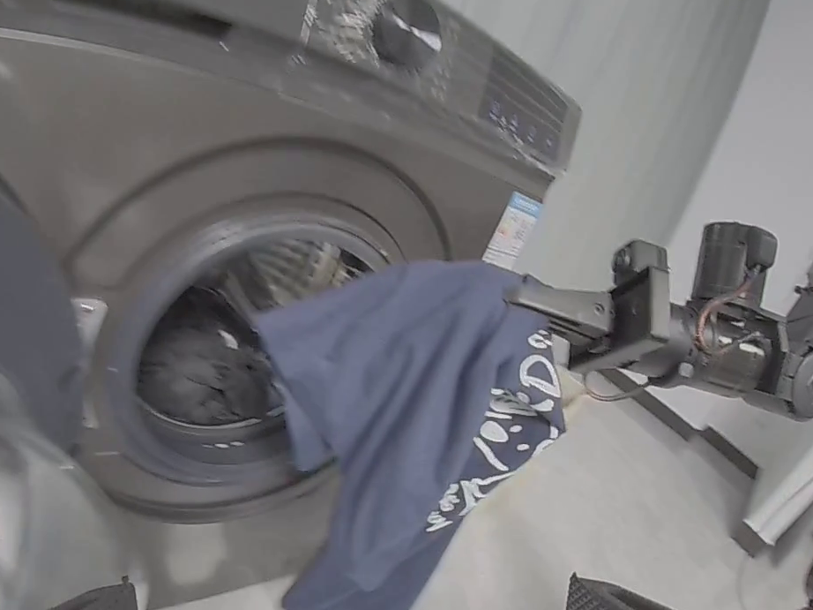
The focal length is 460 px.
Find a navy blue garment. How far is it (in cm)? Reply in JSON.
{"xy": [410, 375], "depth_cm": 30.6}
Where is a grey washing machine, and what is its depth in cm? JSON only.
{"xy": [228, 116], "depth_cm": 29.7}
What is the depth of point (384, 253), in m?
0.452
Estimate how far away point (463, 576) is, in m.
0.917
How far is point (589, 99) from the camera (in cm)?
122.5
